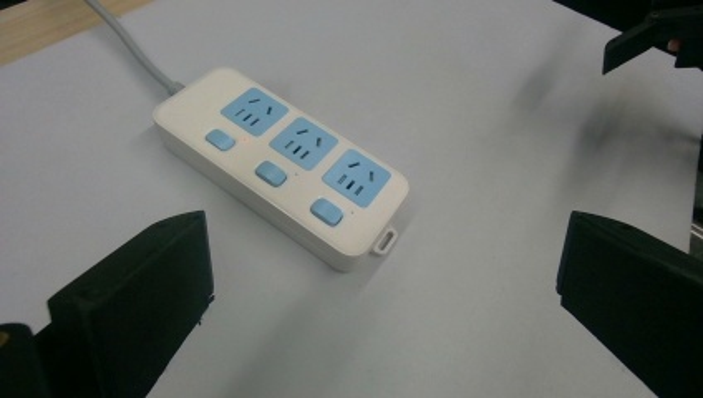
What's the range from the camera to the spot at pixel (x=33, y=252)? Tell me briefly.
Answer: Maybe 20.2 centimetres.
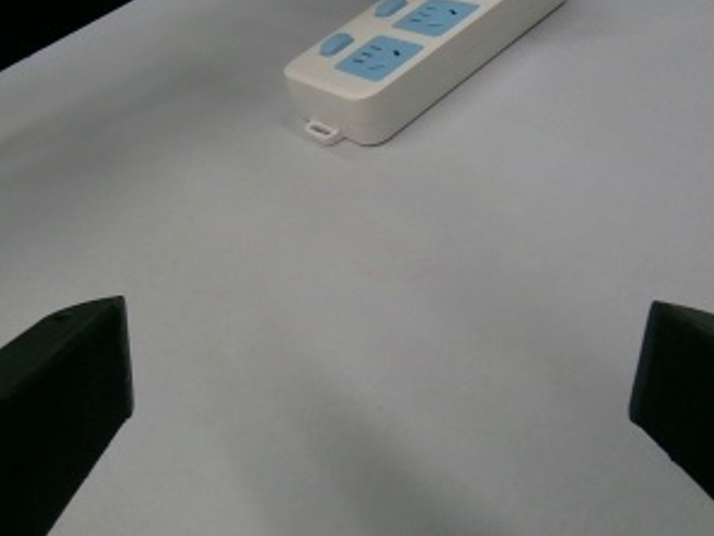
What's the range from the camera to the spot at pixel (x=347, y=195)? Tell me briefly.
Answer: Maybe 24.4 centimetres.
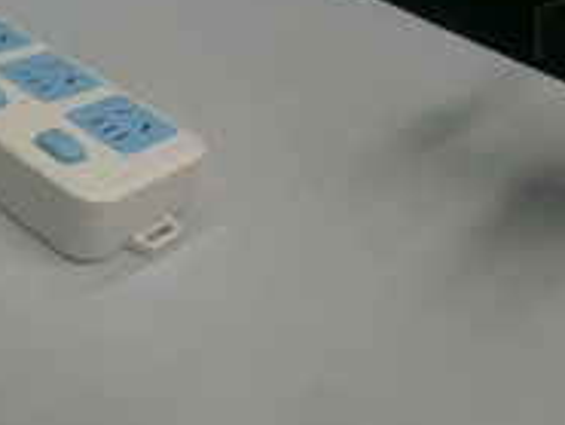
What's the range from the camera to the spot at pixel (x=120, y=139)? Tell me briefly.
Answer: Maybe 24.7 centimetres.
